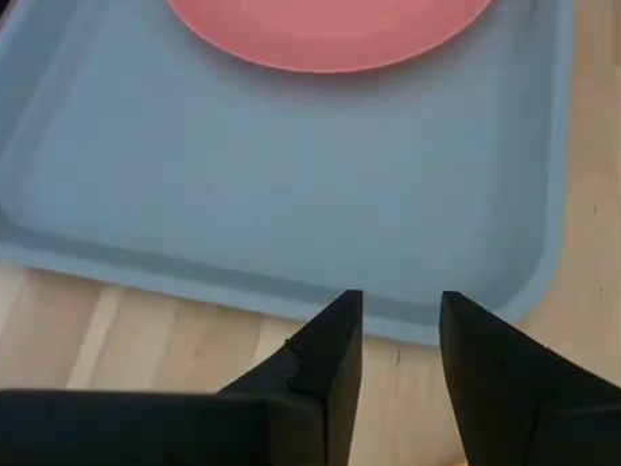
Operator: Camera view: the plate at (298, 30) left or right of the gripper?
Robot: Left.
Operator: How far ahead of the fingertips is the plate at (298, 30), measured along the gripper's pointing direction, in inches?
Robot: Approximately 9.2 in.
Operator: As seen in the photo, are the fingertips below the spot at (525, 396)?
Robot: Nope.
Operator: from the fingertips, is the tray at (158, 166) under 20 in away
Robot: Yep.
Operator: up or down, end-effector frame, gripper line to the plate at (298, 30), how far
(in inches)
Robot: Up 3.4 in.
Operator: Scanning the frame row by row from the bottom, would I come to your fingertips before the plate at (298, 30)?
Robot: Yep.
